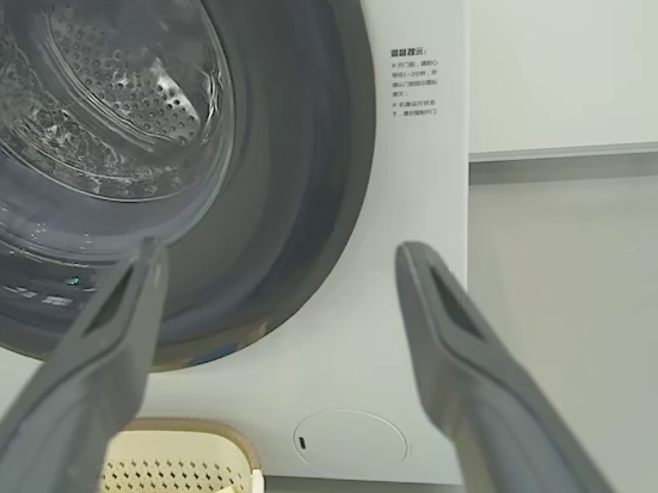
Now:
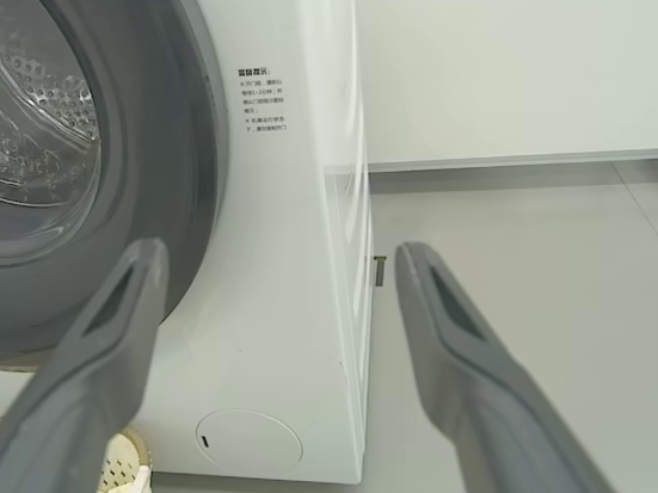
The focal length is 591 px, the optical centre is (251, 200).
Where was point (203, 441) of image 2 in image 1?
[300, 442]
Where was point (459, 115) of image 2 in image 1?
[517, 105]
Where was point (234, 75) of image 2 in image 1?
[386, 56]
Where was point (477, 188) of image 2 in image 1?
[528, 179]
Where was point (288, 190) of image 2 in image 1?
[430, 179]
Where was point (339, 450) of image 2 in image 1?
[446, 449]
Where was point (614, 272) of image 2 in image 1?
out of view
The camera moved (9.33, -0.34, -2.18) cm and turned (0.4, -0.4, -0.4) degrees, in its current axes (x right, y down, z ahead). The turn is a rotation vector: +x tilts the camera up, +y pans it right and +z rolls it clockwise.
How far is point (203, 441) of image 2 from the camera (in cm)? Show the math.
Same point in image 1: (300, 442)
Lens distortion: small
Corrected for the turn = (300, 442) rotated by (-0.4, 0.4, 0.4) degrees = (303, 447)
Disparity in x = 303 - 203 = 100 px
Pixels from centre = 303 - 251 = 52 px
Depth = (focal length * move right - pixels from centre * move ahead) / disparity = (591 * 9.33 - 52 * (-2.18)) / 100 = (5514.03 - (-113.36)) / 100 = 5627.39 / 100 = 56.3 cm
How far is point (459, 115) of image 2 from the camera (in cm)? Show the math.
Same point in image 1: (517, 105)
Lens distortion: small
Corrected for the turn = (517, 105) rotated by (-0.4, 0.4, 0.4) degrees = (522, 111)
Disparity in x = 522 - 459 = 63 px
Pixels from centre = 522 - 251 = 271 px
Depth = (focal length * move right - pixels from centre * move ahead) / disparity = (591 * 9.33 - 271 * (-2.18)) / 63 = (5514.03 - (-590.78)) / 63 = 6104.81 / 63 = 96.9 cm
